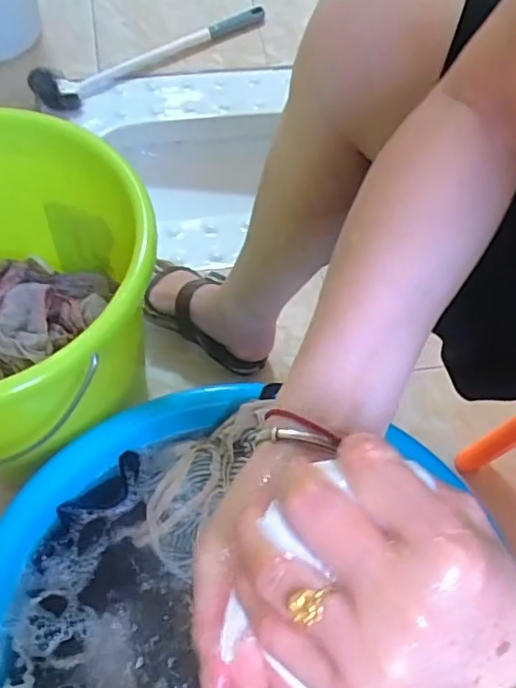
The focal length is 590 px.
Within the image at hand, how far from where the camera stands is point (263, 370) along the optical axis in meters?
0.785

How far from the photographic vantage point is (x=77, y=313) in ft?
1.982

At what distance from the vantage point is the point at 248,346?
74.5 cm

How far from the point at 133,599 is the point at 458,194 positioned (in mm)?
425

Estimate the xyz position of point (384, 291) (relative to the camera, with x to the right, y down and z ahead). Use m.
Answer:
(0.063, -0.024, 0.298)

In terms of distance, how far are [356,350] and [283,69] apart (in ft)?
3.091

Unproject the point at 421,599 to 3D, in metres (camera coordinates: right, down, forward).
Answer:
(0.050, 0.078, 0.171)

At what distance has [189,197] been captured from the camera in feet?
3.669

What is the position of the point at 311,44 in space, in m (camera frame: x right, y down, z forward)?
(0.035, -0.194, 0.415)

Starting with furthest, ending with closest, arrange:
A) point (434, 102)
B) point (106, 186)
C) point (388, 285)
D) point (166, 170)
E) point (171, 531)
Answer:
point (166, 170) > point (106, 186) > point (171, 531) > point (434, 102) > point (388, 285)

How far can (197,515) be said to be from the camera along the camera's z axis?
0.550 meters

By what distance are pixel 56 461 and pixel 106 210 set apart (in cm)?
26.1

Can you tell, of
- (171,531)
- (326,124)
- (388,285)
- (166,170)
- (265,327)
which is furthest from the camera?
(166,170)

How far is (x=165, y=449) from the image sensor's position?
1.919ft

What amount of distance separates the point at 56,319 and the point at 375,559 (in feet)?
1.768

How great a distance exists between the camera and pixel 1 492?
2.241 ft

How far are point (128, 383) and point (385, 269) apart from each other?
44.8 cm

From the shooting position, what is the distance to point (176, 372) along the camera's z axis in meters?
0.788

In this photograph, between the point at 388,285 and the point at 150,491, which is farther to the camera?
the point at 150,491

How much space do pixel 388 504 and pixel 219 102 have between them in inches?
39.72

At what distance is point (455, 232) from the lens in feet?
1.043

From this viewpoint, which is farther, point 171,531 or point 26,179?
point 26,179

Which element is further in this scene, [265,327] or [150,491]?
[265,327]
